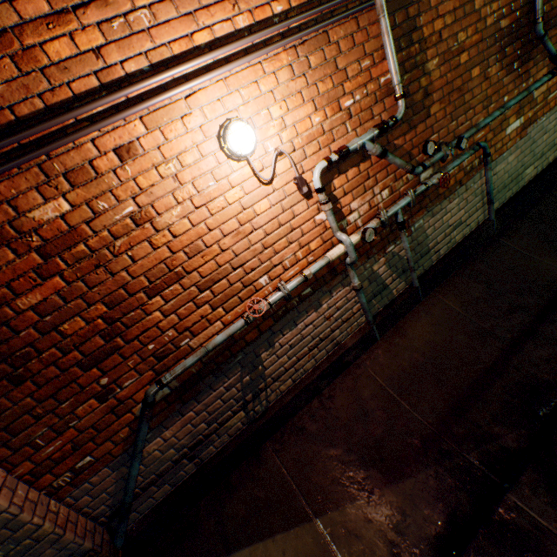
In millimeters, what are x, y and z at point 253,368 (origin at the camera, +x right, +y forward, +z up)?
(-229, 2574, -833)

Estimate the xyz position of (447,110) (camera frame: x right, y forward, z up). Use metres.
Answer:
(1.76, 2.89, 1.74)

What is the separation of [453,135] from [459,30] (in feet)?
3.03

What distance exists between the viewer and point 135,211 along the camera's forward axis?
5.99ft

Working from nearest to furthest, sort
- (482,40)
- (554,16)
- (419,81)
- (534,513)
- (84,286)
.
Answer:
(84,286), (534,513), (419,81), (482,40), (554,16)

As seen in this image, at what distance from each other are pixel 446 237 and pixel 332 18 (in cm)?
256

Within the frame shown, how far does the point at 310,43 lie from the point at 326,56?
162 mm

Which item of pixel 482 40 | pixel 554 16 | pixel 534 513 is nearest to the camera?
pixel 534 513

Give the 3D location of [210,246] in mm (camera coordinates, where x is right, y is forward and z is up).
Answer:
(-517, 2109, 241)

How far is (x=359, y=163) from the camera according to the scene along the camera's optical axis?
8.34 feet

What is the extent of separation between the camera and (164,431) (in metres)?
2.32

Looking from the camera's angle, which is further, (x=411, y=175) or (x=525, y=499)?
(x=411, y=175)

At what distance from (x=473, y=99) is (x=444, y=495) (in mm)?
3812

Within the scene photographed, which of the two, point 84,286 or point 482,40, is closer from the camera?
point 84,286

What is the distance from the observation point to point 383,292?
3135 millimetres

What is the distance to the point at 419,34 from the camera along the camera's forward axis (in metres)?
2.49

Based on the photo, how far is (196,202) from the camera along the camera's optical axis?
6.51 ft

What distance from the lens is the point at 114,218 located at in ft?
5.84

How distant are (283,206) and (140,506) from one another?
9.30 feet

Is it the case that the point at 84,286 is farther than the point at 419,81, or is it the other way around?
the point at 419,81

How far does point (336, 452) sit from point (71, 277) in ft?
8.45

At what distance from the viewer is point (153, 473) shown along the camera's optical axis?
7.77 feet

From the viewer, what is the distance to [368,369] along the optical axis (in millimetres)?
2941
